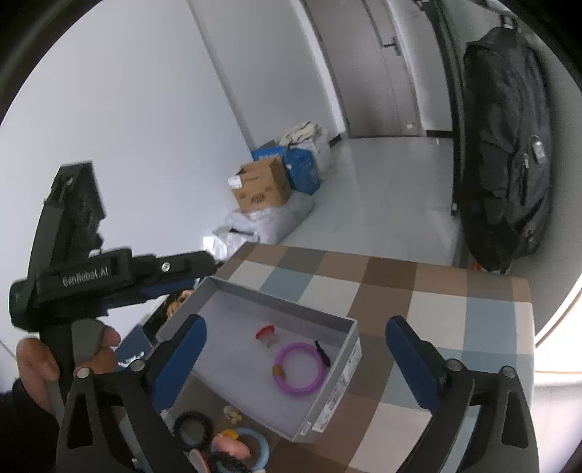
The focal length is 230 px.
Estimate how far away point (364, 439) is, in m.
0.126
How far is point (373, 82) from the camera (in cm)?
166.7
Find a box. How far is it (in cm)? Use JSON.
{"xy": [259, 186], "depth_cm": 108.5}
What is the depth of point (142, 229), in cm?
82.8
